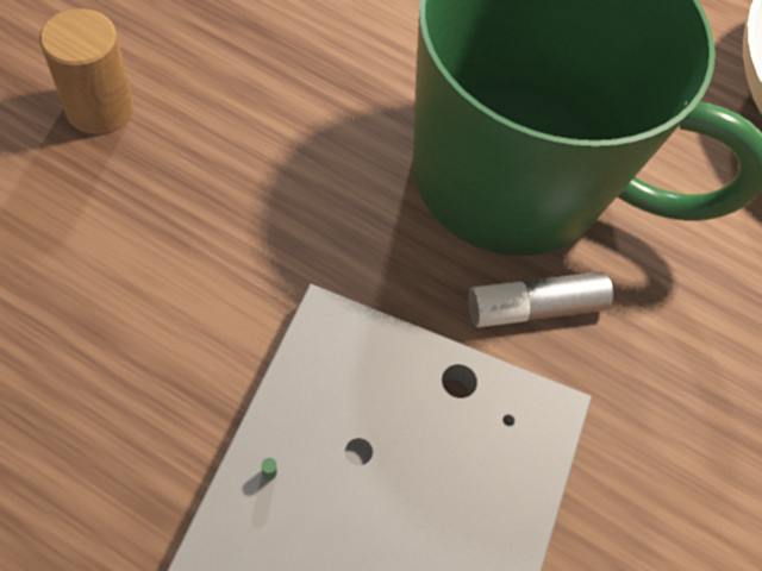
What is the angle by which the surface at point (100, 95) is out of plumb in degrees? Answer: about 0°
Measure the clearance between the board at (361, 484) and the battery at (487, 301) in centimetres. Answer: about 1.3 cm
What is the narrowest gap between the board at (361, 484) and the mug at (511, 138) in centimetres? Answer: about 4.5 cm
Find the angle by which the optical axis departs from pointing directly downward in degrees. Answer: about 28°
